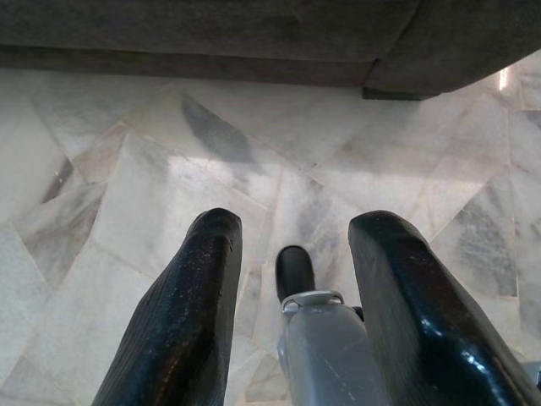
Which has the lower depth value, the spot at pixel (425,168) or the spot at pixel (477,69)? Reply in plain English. Should be the spot at pixel (477,69).
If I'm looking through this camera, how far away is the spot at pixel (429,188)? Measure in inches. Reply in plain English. It's 26.6 inches away.
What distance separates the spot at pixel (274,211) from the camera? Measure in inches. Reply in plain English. Around 26.4 inches.
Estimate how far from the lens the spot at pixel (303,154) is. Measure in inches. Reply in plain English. Maybe 26.8 inches.
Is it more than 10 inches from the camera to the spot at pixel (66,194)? Yes.
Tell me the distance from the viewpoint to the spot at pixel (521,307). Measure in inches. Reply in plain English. Looks like 25.7 inches.
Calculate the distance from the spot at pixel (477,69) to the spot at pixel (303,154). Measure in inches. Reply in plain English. About 12.5 inches apart.
